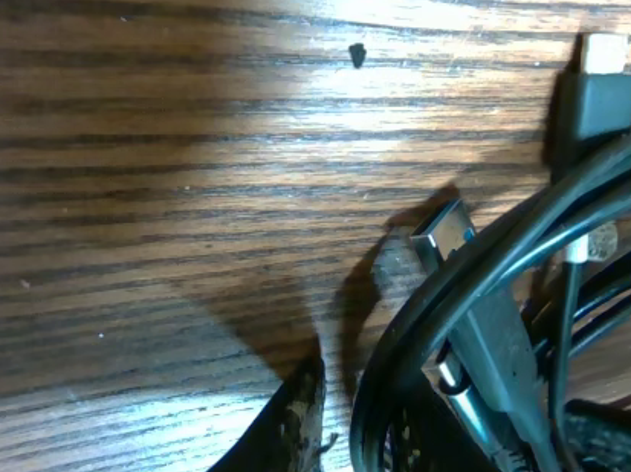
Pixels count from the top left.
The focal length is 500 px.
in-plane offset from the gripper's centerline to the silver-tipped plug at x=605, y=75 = right by 4.0 cm, then up by 5.6 cm
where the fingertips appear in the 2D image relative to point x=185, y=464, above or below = above
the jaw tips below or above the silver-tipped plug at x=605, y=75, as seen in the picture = below
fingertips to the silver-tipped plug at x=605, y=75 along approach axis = 1.1 cm
